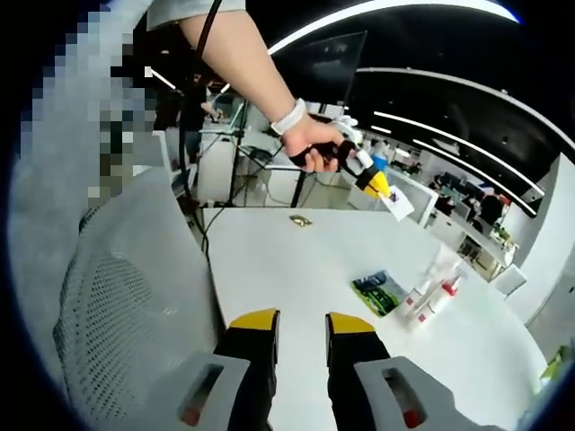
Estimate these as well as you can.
point-to-point distance the green packet seen at (377, 292)–the white table seen at (296, 270): 20.0 cm
closer to viewer the green packet seen at (377, 292) vs the point at (327, 196): the green packet seen at (377, 292)
Distance (the point at (143, 293), the point at (247, 286)): 21.0 cm
